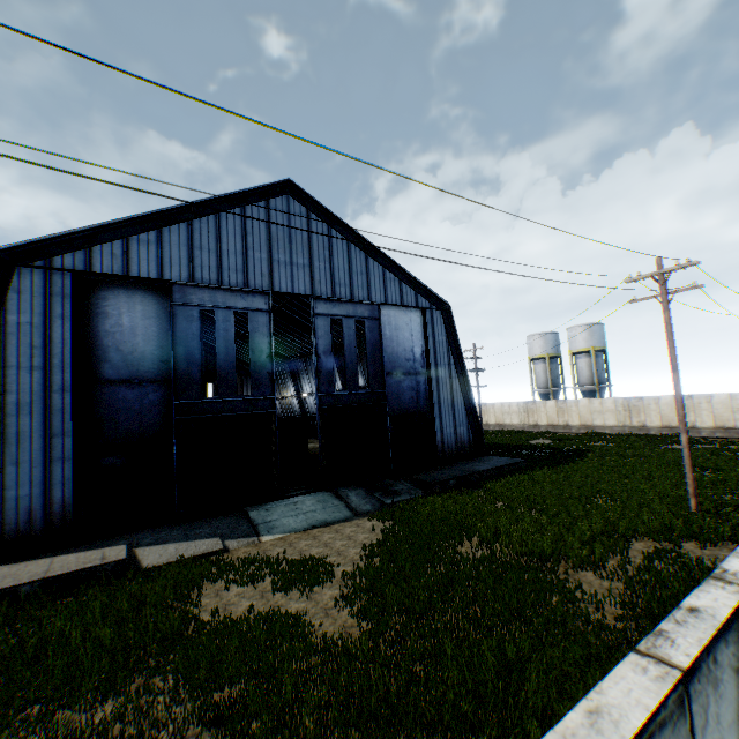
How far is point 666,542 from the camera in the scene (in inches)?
466

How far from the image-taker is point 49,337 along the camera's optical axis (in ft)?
46.8

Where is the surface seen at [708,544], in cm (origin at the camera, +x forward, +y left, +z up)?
(1124, -1031, -532)

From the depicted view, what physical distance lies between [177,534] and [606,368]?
49.4 metres

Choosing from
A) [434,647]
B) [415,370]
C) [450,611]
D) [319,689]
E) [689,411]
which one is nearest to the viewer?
[319,689]

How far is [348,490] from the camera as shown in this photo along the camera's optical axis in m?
19.2

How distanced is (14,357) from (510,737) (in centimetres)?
1822

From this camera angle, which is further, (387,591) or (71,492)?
(71,492)

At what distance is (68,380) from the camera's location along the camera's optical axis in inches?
569

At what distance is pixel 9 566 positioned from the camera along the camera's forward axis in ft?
39.5

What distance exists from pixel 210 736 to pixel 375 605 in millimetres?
4109

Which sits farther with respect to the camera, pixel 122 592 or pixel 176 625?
pixel 122 592

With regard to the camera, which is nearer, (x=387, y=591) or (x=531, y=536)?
(x=387, y=591)

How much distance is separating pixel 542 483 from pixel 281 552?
13838 millimetres

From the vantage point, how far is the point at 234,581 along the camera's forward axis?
1114cm

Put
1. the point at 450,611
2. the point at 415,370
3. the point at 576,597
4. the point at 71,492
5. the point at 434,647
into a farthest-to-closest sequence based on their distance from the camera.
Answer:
the point at 415,370 → the point at 71,492 → the point at 576,597 → the point at 450,611 → the point at 434,647

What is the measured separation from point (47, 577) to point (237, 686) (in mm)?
8112

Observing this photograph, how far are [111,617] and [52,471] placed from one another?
7402 mm

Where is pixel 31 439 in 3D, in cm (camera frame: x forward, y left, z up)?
(1368, 1250, -259)

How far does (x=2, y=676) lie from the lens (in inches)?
306

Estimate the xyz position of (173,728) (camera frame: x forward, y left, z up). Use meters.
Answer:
(5.98, 3.17, -5.81)

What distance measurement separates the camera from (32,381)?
45.5 feet

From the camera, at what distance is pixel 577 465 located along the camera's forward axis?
73.7ft
